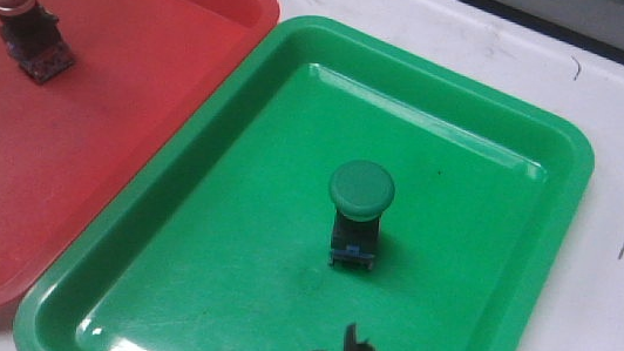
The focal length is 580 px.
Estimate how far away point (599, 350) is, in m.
0.364
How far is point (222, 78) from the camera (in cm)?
42.4
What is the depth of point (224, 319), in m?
0.361
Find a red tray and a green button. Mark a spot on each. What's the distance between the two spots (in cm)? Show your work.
Red tray: pixel (155, 35), depth ≈ 47.9 cm
Green button: pixel (361, 188), depth ≈ 32.5 cm
Offset in the image plane ≈ 21.3 cm
Depth offset = 47.9 - 32.5 = 15.4 cm
Straight-line distance = sqrt(offset in the image plane^2 + depth offset^2) = sqrt(21.3^2 + 15.4^2) = 26.3 cm
